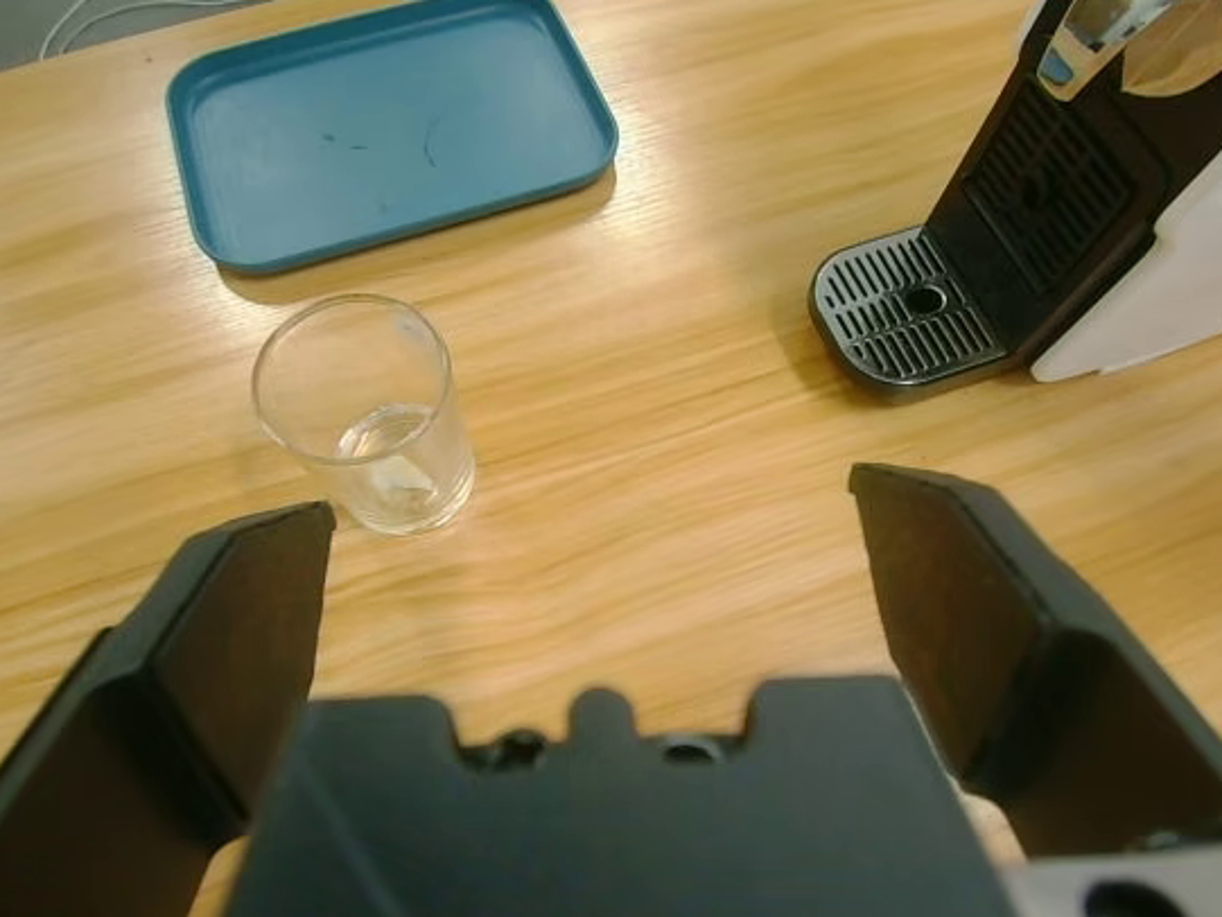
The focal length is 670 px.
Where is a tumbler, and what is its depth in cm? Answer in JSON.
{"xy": [364, 412], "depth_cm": 31.6}
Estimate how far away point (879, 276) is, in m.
0.33
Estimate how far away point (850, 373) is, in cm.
32.2
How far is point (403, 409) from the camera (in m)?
0.32
